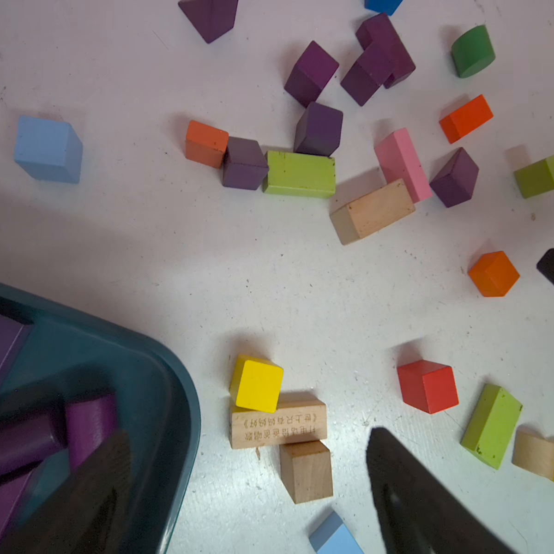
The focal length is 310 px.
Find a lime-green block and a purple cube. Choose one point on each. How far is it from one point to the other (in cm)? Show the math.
Lime-green block: pixel (301, 174), depth ≈ 25.4 cm
Purple cube: pixel (316, 66), depth ≈ 25.3 cm
Difference in the image plane ≈ 8.3 cm
Depth difference = 25.4 - 25.3 = 0.1 cm
Total distance = √(difference in the image plane² + depth difference²) = √(8.3² + 0.1²) = 8.3 cm
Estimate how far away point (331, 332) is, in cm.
26.3
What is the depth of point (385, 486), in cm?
8.3
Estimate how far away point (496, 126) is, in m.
0.33
